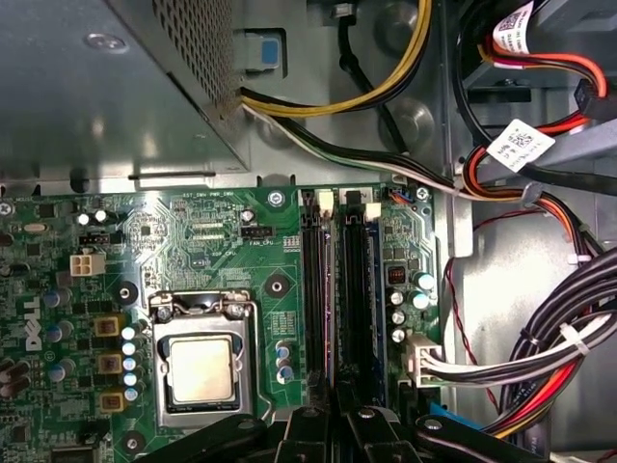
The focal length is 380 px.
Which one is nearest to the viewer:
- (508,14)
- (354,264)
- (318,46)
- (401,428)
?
(401,428)

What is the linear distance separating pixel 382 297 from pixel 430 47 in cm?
13.6

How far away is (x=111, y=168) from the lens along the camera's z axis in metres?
0.17

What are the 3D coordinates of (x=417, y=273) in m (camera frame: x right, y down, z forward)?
(0.055, 0.018, 0.189)

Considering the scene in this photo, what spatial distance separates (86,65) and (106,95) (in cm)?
1.6

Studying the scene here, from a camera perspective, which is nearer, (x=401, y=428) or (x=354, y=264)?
(x=401, y=428)

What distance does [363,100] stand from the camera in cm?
15.2

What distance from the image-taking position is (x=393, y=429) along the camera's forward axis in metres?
0.10

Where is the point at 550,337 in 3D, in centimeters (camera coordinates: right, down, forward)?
(9.3, 3.8, 14.4)

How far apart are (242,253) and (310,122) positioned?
7.6 cm

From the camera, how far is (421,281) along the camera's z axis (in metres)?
0.18

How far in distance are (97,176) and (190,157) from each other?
2.57 inches

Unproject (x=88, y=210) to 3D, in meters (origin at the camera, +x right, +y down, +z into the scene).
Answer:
(-0.108, -0.013, 0.188)

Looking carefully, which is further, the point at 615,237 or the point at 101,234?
the point at 101,234

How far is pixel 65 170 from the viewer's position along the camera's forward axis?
169 millimetres

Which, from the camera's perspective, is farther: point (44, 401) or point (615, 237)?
point (44, 401)

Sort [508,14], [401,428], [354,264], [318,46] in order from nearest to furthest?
[401,428], [508,14], [354,264], [318,46]

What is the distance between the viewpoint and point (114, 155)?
0.482 feet

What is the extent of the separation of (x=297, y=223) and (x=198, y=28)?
10.5 cm

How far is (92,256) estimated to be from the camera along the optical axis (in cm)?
17.7

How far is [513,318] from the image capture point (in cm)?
21.1

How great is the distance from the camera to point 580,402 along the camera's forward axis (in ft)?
0.71

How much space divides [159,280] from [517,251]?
190 mm
